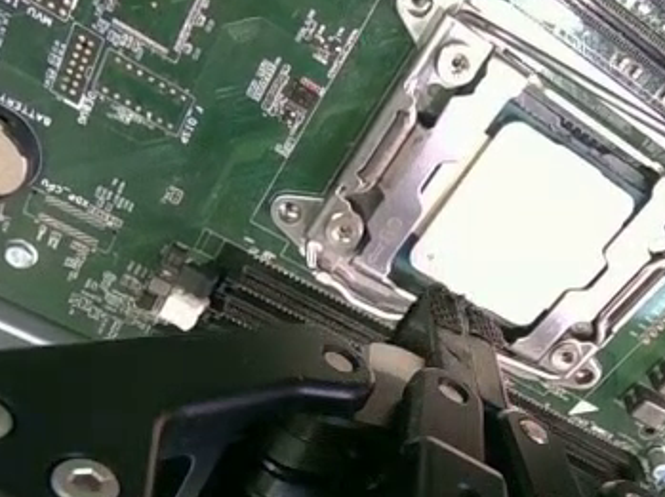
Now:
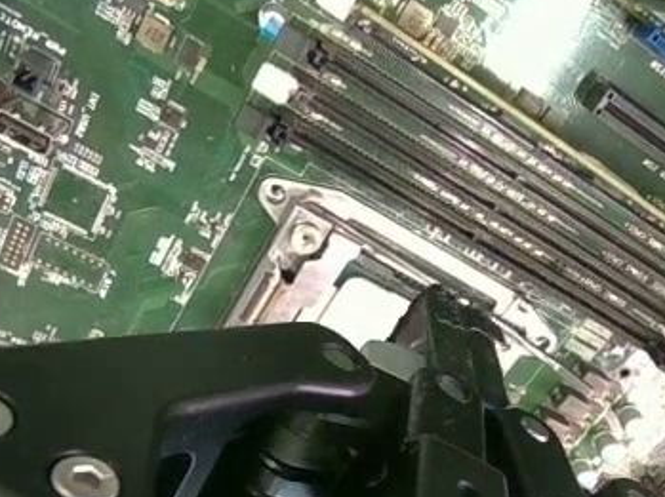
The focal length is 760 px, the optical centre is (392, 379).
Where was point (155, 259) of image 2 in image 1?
[254, 92]
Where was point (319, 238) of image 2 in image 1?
[473, 64]
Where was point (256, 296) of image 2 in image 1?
[382, 145]
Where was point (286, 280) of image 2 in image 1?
[424, 124]
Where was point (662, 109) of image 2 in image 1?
out of view
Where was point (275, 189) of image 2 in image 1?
out of view
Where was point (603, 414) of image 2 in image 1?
out of view
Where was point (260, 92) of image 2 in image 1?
out of view
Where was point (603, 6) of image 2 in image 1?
out of view
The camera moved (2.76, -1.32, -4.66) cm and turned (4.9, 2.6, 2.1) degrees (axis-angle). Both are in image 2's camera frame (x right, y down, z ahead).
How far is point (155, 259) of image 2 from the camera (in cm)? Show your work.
Same point in image 1: (254, 92)
Lens distortion: small
With the camera's turn undone = (254, 92) rotated by (-4.9, -2.6, -2.1) degrees = (213, 167)
Parallax in y = 167 - 259 = -92 px
Pixels from centre = 167 - 379 = -212 px
Depth = (focal length · move down - pixels from centre · move ahead) / parallax = (760 · (-1.32) - (-212) · (-4.66)) / (-92) = (-1003.2 - 987.92) / (-92) = -1991.12 / (-92) = 21.6 cm
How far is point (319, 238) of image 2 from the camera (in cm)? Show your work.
Same point in image 1: (473, 64)
Lens distortion: small
With the camera's turn undone = (473, 64) rotated by (-4.9, -2.6, -2.1) degrees = (426, 137)
Parallax in x = 426 - 319 = 107 px
Pixels from centre = 426 - 392 = 34 px
Depth = (focal length · move right - pixels from centre · move ahead) / parallax = (760 · 2.76 - 34 · (-4.66)) / 107 = (2097.6 - (-158.44)) / 107 = 2256.04 / 107 = 21.1 cm
